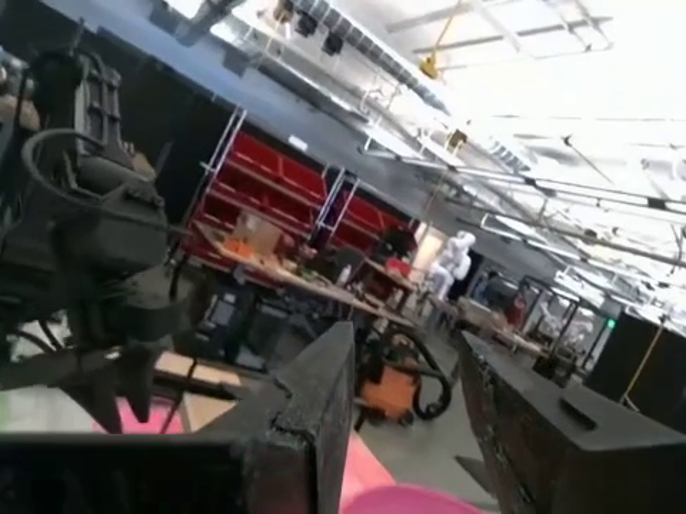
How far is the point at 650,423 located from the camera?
0.061 metres

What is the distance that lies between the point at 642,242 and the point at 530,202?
1.213 meters

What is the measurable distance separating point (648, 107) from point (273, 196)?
314.4 cm

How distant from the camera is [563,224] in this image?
5144mm

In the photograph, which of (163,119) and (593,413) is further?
(163,119)

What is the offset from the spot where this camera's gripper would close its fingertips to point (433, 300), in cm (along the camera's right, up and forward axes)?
(69.5, -32.1, 348.7)

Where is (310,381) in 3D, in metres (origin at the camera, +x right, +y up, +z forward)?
(-0.005, -0.020, 0.074)

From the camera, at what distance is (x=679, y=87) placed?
10.051 ft

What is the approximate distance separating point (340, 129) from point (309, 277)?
228.0cm

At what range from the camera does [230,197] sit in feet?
13.648

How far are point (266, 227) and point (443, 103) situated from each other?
2.272m

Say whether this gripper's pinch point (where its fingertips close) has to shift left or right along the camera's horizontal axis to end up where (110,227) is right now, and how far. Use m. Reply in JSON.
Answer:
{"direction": "left", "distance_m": 0.199}

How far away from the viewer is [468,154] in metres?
5.181

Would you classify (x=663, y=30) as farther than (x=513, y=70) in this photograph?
No

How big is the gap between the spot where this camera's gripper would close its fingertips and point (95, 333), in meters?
0.379

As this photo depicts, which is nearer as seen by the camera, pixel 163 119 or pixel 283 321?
pixel 283 321

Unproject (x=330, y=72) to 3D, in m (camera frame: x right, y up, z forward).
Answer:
(-0.117, 1.809, 4.529)

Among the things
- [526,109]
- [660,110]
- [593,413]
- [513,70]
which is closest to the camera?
[593,413]

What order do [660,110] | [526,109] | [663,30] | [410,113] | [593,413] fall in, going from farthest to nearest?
[410,113] > [526,109] > [660,110] > [663,30] > [593,413]

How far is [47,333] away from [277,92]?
14.793 ft

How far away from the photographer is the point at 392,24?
3.962 meters

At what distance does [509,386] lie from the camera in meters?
0.075

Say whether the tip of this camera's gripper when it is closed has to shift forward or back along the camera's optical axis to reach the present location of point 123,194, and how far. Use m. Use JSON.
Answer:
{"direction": "forward", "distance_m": 0.279}

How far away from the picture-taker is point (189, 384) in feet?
2.324

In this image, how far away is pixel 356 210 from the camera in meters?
4.747

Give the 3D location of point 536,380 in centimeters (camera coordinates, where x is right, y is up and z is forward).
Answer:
(3.1, -2.0, 7.4)

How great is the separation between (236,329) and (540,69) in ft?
9.984
